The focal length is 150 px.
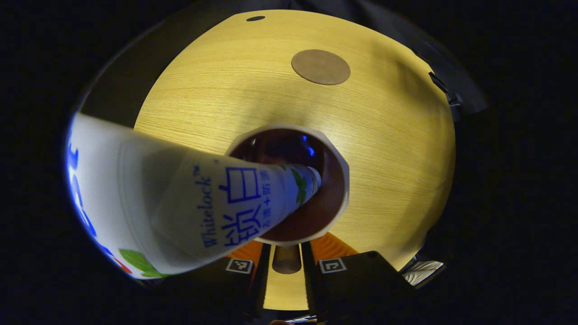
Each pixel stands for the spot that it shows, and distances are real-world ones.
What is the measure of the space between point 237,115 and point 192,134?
0.102 meters

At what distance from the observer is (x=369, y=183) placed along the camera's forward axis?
0.229 meters

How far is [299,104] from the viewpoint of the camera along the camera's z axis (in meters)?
0.226

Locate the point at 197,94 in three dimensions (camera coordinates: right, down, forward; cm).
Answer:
(-18.4, -16.5, 21.8)

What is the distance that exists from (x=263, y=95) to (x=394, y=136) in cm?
26.6

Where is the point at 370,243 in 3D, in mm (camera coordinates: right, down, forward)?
(185, 200, 239)

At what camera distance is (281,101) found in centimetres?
22.7

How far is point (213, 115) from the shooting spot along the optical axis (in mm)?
222

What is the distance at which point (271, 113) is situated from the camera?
0.742 feet

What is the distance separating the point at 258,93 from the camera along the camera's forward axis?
0.741ft

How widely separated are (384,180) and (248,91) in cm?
31.6

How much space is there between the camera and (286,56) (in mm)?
217

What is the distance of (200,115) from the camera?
0.730ft

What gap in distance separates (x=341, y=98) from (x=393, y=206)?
0.856ft

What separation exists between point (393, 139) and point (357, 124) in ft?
0.282

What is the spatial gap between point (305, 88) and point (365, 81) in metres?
0.130

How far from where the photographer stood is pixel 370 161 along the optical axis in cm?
22.7

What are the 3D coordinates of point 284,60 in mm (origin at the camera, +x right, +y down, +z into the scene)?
(-6, -241, 218)
